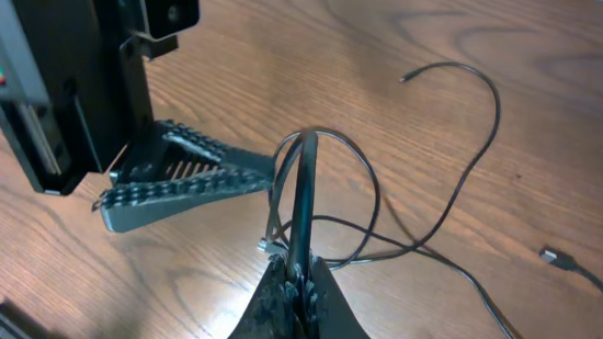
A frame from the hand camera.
- When you look at this photo, can you tell me which of the two, the point at (135,238) or the point at (296,326), is positioned farther away from the camera that took it? Reply in plain English.
- Between the point at (135,238) and the point at (296,326), the more distant from the lens is the point at (135,238).
- How far off is the point at (587,33) from whoever took this picture? Reply in plain English.
- In this image, the depth of the point at (587,33) is roughly 450 mm.
- Check if the point at (270,158) is closer to camera than the point at (542,17).
- yes
